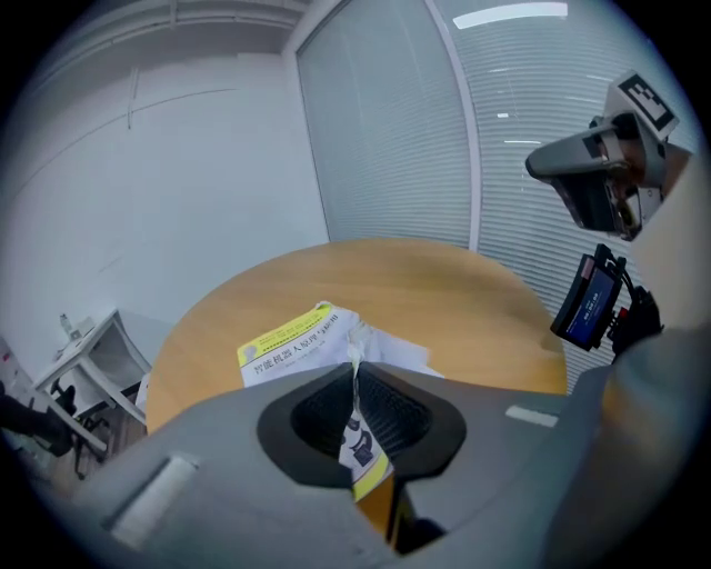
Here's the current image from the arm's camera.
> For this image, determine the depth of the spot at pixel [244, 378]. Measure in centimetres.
approx. 18.8cm
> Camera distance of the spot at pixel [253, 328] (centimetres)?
approx. 30.9cm
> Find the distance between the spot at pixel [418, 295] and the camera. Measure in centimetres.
approx. 34.8cm
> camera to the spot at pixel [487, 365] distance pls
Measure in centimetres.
approx. 17.9cm
